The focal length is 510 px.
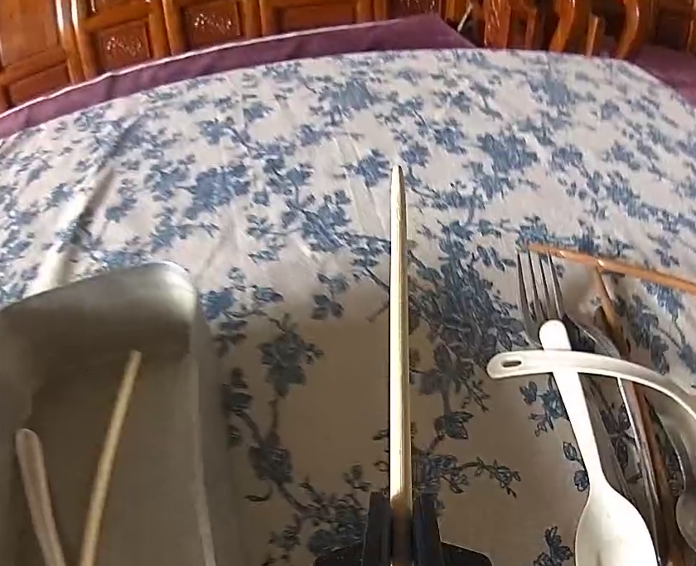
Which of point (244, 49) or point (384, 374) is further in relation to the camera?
point (244, 49)

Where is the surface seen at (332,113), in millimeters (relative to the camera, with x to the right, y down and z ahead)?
(-17, -161, 463)

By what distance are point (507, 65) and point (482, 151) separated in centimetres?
25.7

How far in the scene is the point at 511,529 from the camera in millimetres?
179

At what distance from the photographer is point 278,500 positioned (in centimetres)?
19.5

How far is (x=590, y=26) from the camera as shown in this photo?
0.815 m

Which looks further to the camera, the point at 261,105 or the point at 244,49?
the point at 244,49

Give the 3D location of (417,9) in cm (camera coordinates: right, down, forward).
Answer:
(15.0, -69.5, 114.3)

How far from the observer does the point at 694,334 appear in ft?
0.823

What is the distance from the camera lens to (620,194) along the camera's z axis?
0.358 meters

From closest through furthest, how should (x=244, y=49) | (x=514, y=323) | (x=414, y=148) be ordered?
1. (x=514, y=323)
2. (x=414, y=148)
3. (x=244, y=49)

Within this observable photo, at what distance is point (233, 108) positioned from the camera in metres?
0.488

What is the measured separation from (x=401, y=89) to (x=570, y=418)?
1.316 feet

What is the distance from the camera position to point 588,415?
20.6cm

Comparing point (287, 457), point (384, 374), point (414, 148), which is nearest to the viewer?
point (287, 457)

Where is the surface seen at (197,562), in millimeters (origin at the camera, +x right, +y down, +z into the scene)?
(-63, 108, 175)

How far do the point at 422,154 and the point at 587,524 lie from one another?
11.84 inches

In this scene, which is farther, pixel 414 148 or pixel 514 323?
pixel 414 148

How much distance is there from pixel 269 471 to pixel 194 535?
4.3cm

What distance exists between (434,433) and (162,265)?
145 millimetres

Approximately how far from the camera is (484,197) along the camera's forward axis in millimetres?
350

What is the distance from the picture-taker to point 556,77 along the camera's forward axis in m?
0.556

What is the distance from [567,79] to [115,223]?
1.712 feet
